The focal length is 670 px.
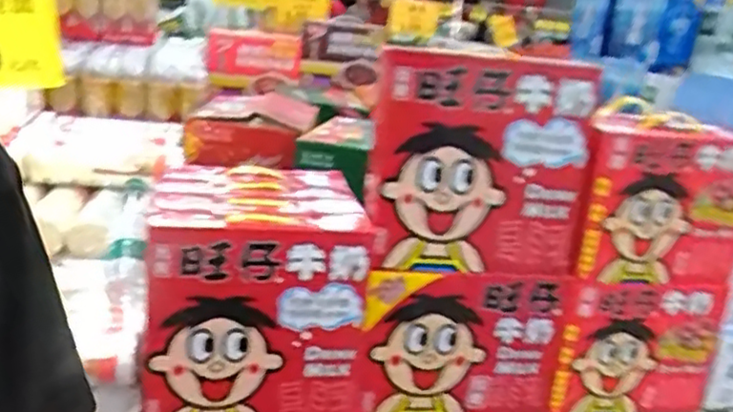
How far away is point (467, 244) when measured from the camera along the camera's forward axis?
32.36 inches

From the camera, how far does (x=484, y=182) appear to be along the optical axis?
0.795 metres

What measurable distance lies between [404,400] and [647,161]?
424mm

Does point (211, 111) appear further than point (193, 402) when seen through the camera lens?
Yes

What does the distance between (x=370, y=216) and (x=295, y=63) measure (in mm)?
1070

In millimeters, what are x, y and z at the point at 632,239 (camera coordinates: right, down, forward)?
(338, 43, 858)

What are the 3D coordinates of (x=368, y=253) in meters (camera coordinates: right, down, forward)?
(0.003, 0.056, 0.799)

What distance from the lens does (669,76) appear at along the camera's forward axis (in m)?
1.544

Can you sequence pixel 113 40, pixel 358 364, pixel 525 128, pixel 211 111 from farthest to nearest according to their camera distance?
pixel 113 40 > pixel 211 111 > pixel 358 364 > pixel 525 128

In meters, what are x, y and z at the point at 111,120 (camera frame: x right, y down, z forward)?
(-0.505, -0.169, 1.334)

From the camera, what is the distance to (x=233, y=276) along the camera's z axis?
0.768 metres

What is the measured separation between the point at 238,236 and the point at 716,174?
1.901 ft

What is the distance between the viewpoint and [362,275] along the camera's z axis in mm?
806

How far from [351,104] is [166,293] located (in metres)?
0.885

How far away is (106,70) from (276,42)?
611 mm

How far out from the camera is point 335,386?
83.7 cm

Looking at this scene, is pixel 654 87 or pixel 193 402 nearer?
pixel 193 402

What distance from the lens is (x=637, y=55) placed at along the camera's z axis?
5.449 ft

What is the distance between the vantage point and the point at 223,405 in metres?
0.808

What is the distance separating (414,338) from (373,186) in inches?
7.77

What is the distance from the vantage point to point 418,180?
799mm

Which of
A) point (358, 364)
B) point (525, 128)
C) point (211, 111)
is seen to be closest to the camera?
point (525, 128)

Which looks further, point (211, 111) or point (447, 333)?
point (211, 111)
